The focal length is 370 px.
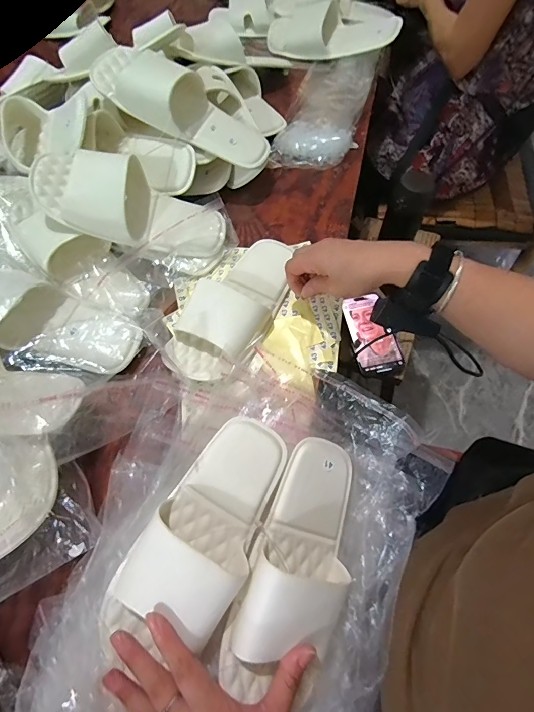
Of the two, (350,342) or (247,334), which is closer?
(247,334)

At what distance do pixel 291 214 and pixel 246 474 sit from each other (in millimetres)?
401

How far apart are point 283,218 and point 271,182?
0.090 meters

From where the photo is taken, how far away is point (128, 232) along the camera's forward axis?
19.16 inches

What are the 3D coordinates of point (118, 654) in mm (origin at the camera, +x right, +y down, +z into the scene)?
(-122, 245, 306)

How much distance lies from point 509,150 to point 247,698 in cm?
105.6

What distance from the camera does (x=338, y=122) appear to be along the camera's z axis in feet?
2.072

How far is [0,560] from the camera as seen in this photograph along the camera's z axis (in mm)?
307

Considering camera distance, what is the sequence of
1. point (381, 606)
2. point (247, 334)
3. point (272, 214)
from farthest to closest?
point (272, 214), point (247, 334), point (381, 606)

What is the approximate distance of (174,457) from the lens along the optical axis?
37.3cm

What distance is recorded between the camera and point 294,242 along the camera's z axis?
54.8cm

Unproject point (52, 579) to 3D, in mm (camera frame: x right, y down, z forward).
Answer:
(-216, 225, 375)

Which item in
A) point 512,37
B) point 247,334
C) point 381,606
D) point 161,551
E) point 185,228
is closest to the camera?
point 161,551

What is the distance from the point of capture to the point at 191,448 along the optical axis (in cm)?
38.0

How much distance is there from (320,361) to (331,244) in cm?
13.8

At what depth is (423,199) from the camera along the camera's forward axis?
60.9 cm

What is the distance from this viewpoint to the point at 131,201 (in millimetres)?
480

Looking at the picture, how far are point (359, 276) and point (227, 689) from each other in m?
0.387

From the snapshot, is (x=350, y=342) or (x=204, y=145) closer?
(x=204, y=145)

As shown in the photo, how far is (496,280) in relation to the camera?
0.360 meters

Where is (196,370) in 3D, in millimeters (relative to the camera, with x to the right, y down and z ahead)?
(-83, 18, 440)

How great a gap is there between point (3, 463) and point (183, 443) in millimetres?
164

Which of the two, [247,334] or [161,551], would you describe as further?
[247,334]
